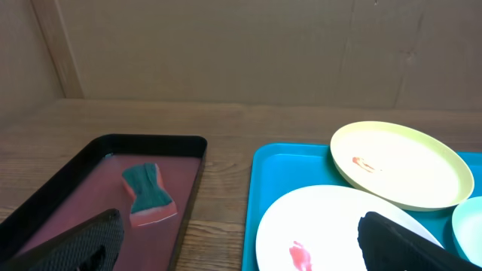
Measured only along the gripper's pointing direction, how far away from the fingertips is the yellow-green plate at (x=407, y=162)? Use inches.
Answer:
About 9.9 inches.
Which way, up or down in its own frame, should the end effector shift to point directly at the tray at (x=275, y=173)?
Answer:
In the gripper frame, pointing straight at the tray at (x=275, y=173) requires the gripper to move down.
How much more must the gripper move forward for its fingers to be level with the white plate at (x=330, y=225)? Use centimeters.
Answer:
14.2 centimeters or so.
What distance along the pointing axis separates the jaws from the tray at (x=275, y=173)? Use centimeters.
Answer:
Around 24.1 centimeters to go.
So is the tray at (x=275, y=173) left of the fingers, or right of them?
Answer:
Easy: right.
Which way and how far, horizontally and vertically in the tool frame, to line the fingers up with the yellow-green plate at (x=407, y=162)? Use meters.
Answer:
Shift 0.259 meters right and 0.132 meters down.
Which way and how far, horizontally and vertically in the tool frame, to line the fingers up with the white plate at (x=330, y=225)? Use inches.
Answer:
It's 4.2 inches right and 5.9 inches down in the gripper's frame.
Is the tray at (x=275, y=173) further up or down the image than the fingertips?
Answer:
In the image, the tray at (x=275, y=173) appears further up.
